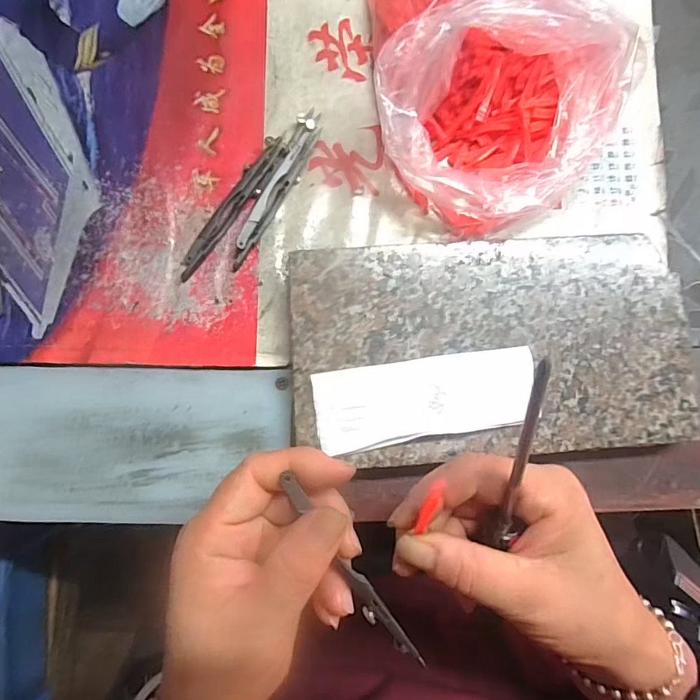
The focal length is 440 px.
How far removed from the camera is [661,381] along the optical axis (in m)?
0.260

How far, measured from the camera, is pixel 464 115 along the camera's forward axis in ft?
0.946

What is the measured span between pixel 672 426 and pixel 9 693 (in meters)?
0.546

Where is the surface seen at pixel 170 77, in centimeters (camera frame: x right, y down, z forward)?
(-12.2, -18.6, 30.2)

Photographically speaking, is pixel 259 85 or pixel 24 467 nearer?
pixel 24 467

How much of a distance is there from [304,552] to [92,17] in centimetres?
37.3

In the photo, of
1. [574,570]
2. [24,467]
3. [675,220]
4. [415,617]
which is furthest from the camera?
[415,617]

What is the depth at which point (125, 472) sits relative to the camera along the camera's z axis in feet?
0.876

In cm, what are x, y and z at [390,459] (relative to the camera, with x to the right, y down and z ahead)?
(2.4, 6.4, 25.3)

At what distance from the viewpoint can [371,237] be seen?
29.3 centimetres

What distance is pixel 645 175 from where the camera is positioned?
298mm

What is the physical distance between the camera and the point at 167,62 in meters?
0.304

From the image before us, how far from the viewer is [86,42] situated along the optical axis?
0.303 metres

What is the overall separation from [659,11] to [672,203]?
0.469 ft

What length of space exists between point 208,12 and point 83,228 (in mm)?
174

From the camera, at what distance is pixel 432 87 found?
0.877 ft

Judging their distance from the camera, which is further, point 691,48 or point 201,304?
point 691,48

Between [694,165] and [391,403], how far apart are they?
27.5 centimetres

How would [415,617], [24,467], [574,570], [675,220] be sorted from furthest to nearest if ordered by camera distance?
[415,617]
[675,220]
[24,467]
[574,570]

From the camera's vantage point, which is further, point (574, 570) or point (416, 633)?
point (416, 633)

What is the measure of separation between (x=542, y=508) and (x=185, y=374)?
0.213 m

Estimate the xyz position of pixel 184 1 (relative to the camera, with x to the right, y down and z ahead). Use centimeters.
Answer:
(-11.5, -24.3, 30.9)

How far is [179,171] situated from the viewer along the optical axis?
296 mm
